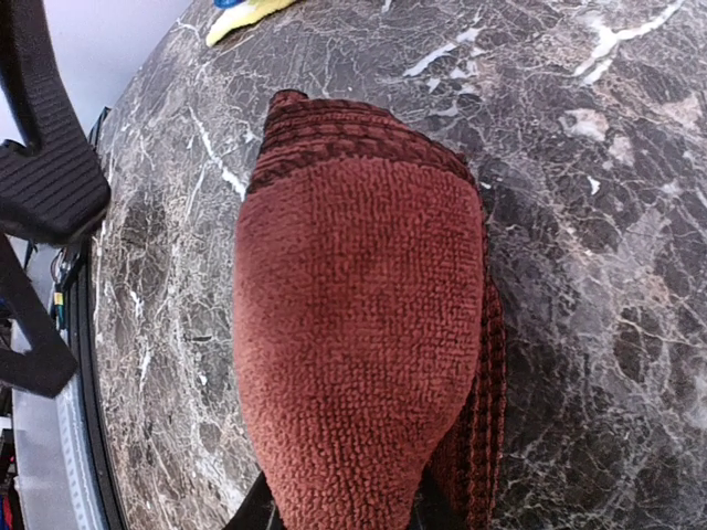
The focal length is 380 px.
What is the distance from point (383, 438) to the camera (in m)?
0.061

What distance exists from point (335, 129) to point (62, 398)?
0.391m

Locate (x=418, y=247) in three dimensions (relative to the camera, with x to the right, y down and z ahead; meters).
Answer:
(0.014, -0.003, 0.069)

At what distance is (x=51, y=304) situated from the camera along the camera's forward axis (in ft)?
1.231

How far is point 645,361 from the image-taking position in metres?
0.076

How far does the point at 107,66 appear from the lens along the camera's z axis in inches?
17.55

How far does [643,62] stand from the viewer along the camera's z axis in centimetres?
8.9

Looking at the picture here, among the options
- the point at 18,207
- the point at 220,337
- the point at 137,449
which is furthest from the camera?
the point at 137,449

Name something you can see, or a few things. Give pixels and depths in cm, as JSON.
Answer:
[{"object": "rolled maroon towel", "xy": [354, 320], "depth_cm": 6.5}]

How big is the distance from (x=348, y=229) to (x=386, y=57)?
12.8 centimetres

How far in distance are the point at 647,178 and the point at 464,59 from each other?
3.34 inches

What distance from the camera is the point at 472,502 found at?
0.271ft

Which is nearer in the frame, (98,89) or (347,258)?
(347,258)

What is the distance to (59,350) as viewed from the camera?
3.36 inches

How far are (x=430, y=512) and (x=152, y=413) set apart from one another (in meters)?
0.189

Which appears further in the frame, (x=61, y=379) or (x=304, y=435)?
(x=61, y=379)

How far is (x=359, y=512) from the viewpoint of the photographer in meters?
0.056

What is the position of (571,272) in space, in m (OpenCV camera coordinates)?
(0.065, 0.002, 0.094)
